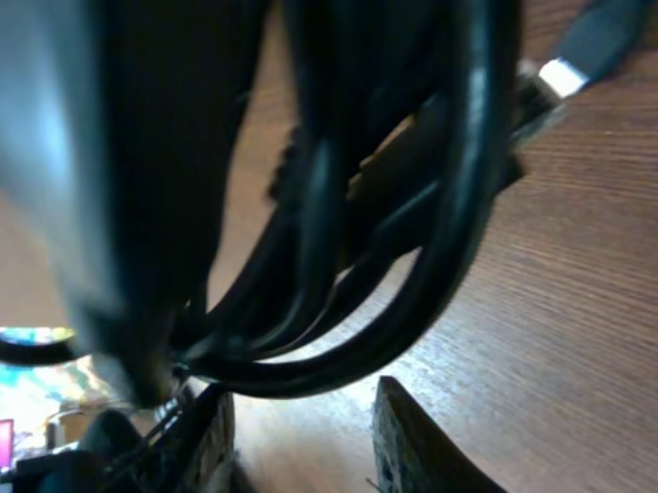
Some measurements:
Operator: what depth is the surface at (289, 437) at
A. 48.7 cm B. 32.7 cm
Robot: B
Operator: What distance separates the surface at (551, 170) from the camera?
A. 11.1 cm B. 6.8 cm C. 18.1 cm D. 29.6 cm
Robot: C
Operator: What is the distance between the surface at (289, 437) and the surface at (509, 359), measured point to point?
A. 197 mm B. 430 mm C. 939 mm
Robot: A
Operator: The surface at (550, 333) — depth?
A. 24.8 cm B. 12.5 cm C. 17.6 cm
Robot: C
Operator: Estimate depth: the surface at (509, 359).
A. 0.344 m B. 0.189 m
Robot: B
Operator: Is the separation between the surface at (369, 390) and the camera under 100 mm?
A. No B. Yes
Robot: A
